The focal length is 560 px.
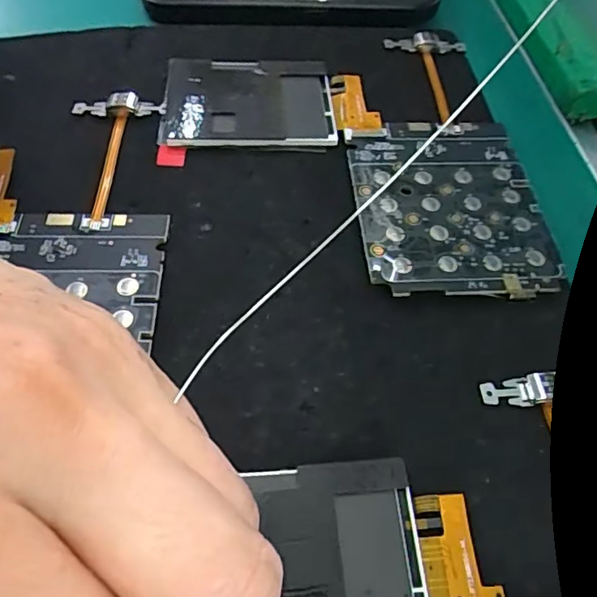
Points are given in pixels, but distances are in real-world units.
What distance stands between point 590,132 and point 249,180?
0.610 ft

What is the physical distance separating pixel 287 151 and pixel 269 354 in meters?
0.082

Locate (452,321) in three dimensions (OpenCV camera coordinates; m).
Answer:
(0.045, 0.007, 0.163)

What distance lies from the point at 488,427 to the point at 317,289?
0.062 meters

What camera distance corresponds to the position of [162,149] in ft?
0.646

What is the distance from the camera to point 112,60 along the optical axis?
0.221 m

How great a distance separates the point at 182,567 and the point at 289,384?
7.6 cm

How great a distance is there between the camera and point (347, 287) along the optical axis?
6.64 inches

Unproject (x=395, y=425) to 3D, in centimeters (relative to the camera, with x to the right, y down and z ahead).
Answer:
(2.6, 3.4, 14.7)

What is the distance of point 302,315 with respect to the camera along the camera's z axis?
6.51 inches

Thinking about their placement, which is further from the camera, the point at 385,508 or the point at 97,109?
the point at 97,109

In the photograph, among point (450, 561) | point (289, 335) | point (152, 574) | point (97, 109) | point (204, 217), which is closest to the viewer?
point (152, 574)

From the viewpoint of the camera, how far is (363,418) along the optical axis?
14.8cm

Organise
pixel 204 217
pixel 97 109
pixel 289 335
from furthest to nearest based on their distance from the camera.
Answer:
pixel 97 109 → pixel 204 217 → pixel 289 335

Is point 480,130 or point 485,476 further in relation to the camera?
point 480,130

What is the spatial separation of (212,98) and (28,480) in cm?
16.7

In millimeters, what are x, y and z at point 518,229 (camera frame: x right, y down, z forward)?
(72, -22, 182)

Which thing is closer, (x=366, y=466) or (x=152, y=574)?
(x=152, y=574)

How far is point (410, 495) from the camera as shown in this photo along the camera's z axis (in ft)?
0.441

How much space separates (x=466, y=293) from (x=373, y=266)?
2.9cm

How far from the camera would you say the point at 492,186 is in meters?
0.192

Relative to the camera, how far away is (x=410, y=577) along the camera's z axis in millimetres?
125

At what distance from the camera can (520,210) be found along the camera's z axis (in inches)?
7.34
